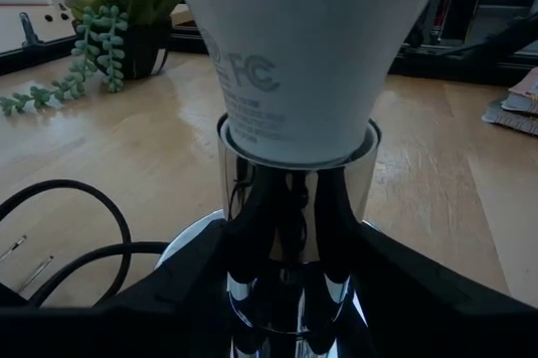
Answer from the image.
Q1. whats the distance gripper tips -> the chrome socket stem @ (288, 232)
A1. 2.8 cm.

